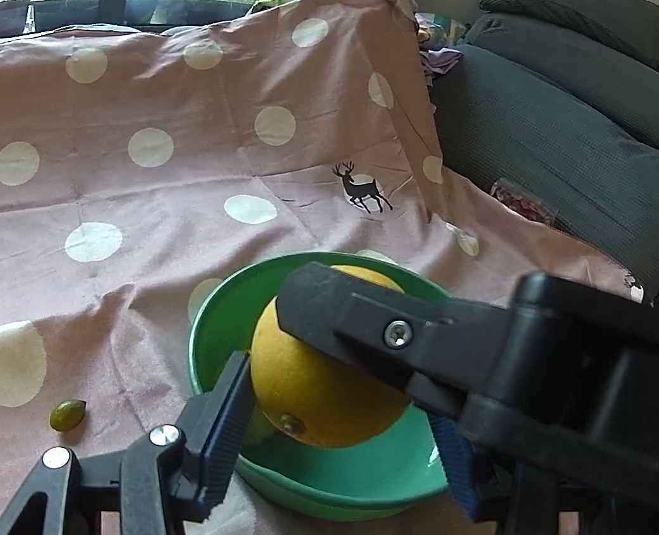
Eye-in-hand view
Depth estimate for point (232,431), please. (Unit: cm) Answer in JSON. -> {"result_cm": 8.8}
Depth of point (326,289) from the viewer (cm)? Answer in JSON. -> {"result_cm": 8.6}
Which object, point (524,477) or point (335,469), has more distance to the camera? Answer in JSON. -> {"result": "point (335,469)"}
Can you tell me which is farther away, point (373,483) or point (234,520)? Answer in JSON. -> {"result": "point (373,483)"}
